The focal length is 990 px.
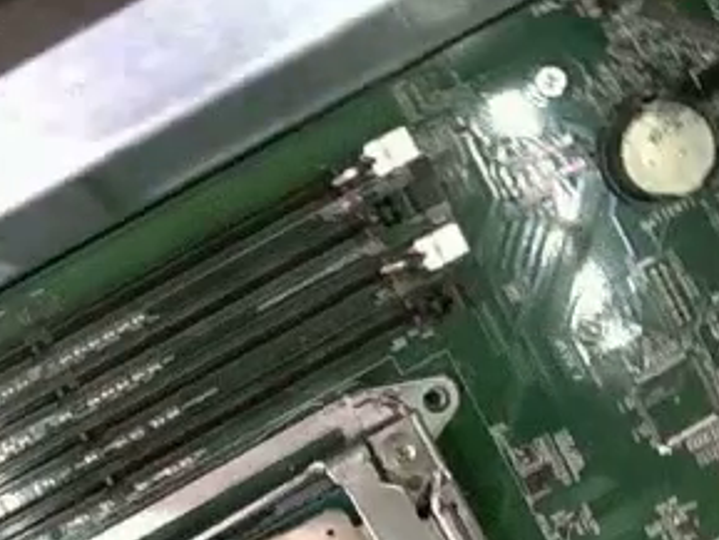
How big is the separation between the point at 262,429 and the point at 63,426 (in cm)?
4.1

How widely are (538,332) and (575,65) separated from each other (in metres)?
0.056

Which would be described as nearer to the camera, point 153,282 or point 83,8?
point 83,8

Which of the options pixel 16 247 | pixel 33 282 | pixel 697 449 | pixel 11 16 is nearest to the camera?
pixel 11 16

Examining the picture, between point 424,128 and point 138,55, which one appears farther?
point 424,128

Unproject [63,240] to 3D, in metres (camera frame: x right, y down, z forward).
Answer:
(-0.057, -0.006, 0.186)

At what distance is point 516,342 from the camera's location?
0.212 m

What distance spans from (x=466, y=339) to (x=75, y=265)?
82 millimetres

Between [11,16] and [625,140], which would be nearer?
[11,16]

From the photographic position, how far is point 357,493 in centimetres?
19.8

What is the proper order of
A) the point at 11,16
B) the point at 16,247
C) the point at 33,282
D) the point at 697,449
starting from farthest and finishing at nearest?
the point at 697,449
the point at 33,282
the point at 16,247
the point at 11,16

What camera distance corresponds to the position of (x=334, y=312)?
0.204m

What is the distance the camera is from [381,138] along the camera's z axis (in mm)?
207

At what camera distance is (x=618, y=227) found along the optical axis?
21.7 centimetres

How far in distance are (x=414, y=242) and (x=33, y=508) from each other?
9.4 centimetres

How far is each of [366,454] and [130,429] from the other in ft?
0.158

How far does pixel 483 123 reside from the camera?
21.2 cm

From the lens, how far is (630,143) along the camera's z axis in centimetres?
21.1

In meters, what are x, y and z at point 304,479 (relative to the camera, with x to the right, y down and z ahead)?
(-0.011, 0.042, 0.197)

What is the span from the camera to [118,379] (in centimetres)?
19.6

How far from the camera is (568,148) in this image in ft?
0.705

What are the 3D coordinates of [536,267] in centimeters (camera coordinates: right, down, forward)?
(3.6, 0.0, 21.3)

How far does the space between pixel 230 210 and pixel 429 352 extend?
5.1 cm
